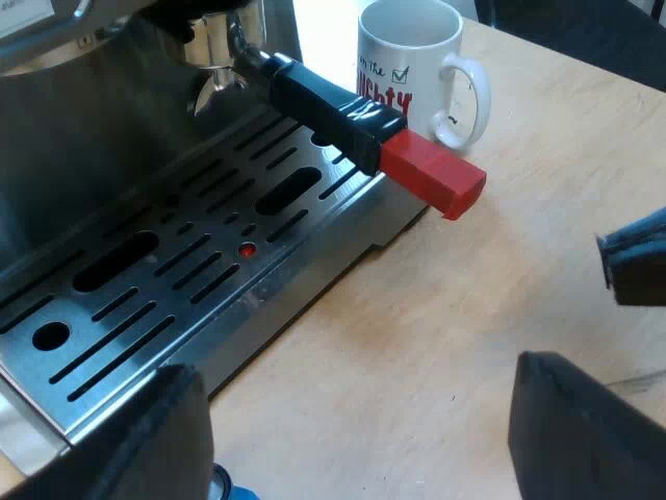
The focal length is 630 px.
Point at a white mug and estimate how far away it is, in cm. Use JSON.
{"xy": [410, 73], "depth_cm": 47.5}
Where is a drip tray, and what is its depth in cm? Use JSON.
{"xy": [202, 266], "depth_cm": 37.5}
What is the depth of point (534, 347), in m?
0.404
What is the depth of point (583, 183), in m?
0.507
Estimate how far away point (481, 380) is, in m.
0.387
